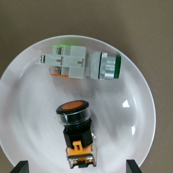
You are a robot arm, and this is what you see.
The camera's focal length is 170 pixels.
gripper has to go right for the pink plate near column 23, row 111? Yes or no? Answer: No.
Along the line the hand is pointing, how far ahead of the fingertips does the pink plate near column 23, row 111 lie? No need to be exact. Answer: Looking down the gripper's axis, the fingertips are behind the pink plate near column 23, row 111 by 0.05m.
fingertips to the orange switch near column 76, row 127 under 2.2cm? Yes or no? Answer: No.
